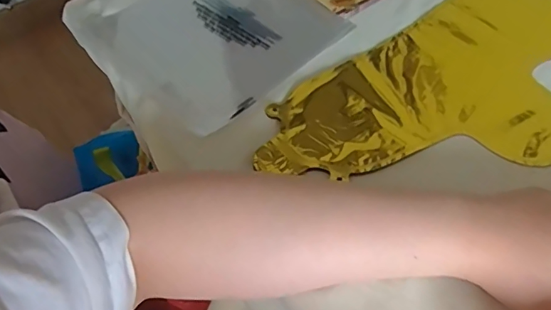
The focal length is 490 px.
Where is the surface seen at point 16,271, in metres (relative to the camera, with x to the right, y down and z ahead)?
(-0.138, 0.062, 0.263)

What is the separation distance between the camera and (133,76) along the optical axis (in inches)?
18.74

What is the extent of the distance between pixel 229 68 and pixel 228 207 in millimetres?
197

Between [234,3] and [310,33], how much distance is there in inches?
3.88

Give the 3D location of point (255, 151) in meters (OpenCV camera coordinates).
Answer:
(-0.017, -0.003, 0.425)

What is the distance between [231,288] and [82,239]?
10.1cm

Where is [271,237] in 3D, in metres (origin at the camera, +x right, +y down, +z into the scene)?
(-0.003, 0.052, 0.315)

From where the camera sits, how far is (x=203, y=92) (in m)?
0.454

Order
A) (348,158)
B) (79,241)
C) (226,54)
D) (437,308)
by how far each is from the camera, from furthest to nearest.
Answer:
(226,54) > (348,158) > (437,308) > (79,241)

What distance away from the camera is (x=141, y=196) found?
33.0cm

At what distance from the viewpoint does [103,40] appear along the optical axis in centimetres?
51.1

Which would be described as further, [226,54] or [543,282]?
[226,54]

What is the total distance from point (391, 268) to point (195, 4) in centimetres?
37.2

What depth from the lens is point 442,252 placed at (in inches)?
12.52

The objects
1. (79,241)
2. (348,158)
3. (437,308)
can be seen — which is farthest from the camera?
(348,158)

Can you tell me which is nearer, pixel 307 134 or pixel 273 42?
pixel 307 134

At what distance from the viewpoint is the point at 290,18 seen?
1.717 feet

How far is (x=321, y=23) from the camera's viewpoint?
1.698 ft

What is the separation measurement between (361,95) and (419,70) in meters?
0.070

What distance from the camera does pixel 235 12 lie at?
21.01 inches

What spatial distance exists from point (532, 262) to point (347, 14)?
0.318 meters

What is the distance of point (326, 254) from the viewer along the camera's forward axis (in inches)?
12.26

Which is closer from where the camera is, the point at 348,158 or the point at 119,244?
the point at 119,244
